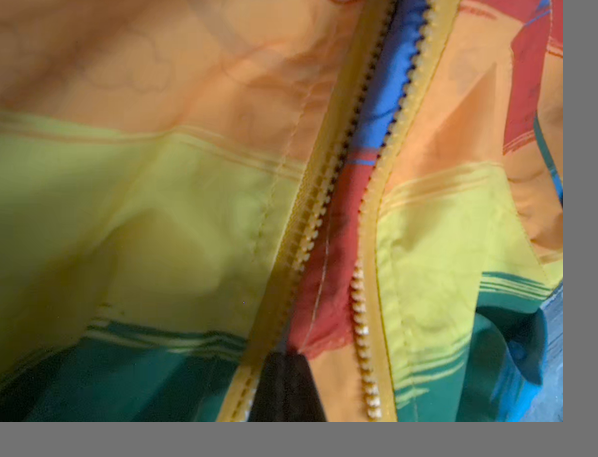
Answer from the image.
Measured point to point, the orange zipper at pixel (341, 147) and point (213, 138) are 3.7 cm apart.
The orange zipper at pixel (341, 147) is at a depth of 9.7 cm.
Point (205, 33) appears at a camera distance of 8.3 cm.
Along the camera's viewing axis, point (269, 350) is 10.6 cm out.
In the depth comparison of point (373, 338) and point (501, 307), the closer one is point (373, 338).
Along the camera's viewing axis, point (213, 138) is 9.4 cm out.
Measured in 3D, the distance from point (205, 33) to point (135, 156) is 3.5 cm.
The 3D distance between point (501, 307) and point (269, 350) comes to 11.7 cm.
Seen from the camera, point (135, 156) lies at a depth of 8.8 cm.
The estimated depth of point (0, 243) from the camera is 8.4 cm.
